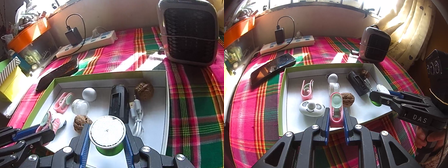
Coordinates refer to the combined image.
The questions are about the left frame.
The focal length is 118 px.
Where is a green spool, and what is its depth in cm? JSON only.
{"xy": [107, 135], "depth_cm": 10.1}
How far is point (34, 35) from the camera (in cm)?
41.7
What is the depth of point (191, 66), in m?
0.180
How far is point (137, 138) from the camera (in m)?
0.094
